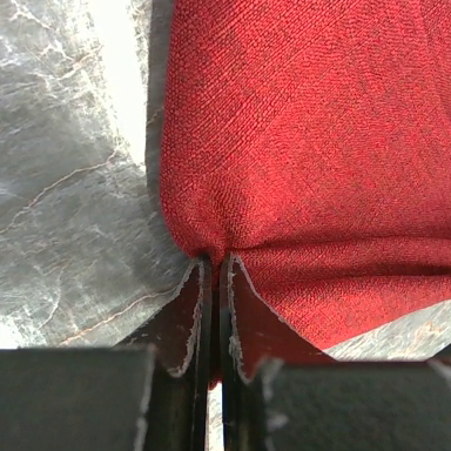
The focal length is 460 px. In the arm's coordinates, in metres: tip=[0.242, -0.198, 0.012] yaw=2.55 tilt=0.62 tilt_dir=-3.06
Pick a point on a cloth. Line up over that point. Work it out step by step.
Cloth: at (378, 103)
Spot straight below the gripper: (210, 258)
Gap right in the image: about 0.064 m
Gap up in the image: about 0.044 m
Image right, in the arm's axes = (cos(yaw), sin(yaw)) = (cos(2.55), sin(2.55)) = (-0.830, 0.558)
Image up, in the arm's axes = (-sin(yaw), cos(yaw)) = (-0.558, -0.830)
Move = gap right * image right + gap up * image up = 0.064 * (-0.830, 0.558) + 0.044 * (-0.558, -0.830) = (-0.078, -0.001) m
Target = tip + move = (0.242, -0.198) + (-0.078, -0.001) = (0.164, -0.199) m
Length of the move = sqrt((-0.078)^2 + (-0.001)^2) = 0.078 m
Lined up before the move (within 0.02 m)? 0.078 >= 0.02, so no
